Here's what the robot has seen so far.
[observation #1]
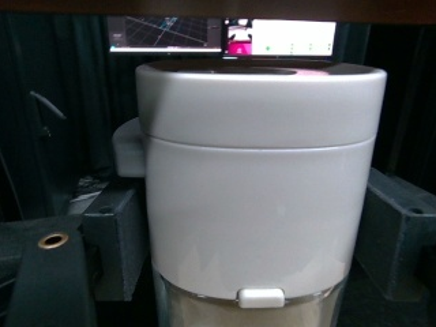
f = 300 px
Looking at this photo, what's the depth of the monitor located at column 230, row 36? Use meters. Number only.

1.64

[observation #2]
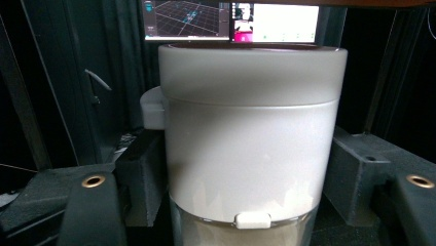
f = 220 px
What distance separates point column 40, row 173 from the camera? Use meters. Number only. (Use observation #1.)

1.27

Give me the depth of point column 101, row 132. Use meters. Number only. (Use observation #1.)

1.78

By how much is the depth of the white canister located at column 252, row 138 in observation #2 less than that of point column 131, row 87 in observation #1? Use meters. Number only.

1.64

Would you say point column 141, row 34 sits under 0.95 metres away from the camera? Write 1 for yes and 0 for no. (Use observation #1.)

0

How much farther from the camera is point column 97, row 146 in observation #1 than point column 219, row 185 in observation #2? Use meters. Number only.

1.74

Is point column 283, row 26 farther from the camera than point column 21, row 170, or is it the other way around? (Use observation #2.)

point column 283, row 26

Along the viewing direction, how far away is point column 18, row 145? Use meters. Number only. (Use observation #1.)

1.15

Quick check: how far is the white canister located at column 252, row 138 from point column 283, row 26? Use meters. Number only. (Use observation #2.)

1.81

